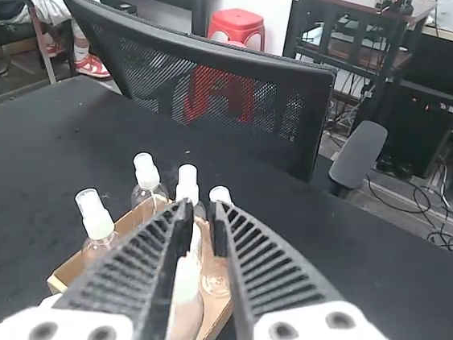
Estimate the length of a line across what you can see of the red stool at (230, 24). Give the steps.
Actual size ≈ 28.4 cm
Opposite edges: (211, 20), (264, 32)
Size in the image = √((264 - 211)² + (32 - 20)²) = 54 px
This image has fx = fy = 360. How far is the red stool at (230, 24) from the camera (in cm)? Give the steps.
Distance from the camera = focal length · actual size / size in the image = 360 · 28.4 / 54 = 189.3 cm
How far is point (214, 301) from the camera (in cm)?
37.4
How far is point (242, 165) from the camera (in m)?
0.548
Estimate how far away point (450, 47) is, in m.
1.300
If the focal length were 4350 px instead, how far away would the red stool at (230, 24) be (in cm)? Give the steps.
Distance from the camera = focal length · actual size / size in the image = 4350 · 28.4 / 54 = 2287.8 cm
